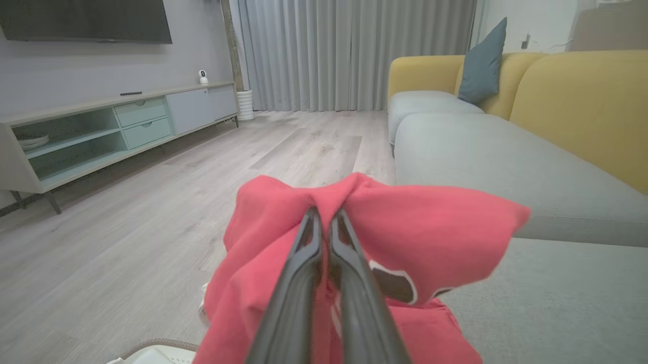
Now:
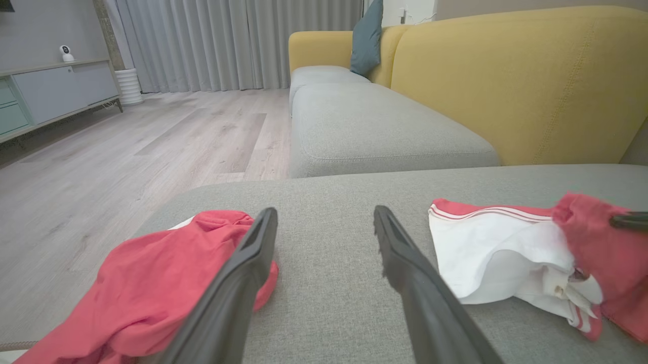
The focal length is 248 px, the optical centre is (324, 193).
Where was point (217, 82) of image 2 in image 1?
[316, 103]
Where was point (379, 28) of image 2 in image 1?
[500, 55]
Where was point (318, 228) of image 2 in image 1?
[501, 316]
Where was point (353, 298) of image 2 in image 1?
out of view
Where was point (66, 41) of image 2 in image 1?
[202, 66]
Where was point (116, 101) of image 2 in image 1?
[234, 117]
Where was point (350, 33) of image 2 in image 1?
[460, 58]
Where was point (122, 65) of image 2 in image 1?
[242, 87]
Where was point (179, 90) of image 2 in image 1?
[282, 109]
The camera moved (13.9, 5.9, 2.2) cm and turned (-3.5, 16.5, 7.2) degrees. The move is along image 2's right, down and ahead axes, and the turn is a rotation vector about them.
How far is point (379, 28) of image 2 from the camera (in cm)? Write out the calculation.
Same point in image 1: (500, 55)
Lens distortion: too large to triangulate
Depth ≈ 162.5 cm
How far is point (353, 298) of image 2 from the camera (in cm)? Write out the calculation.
Same point in image 1: out of view, so can't triangulate
Depth ≈ 22.7 cm
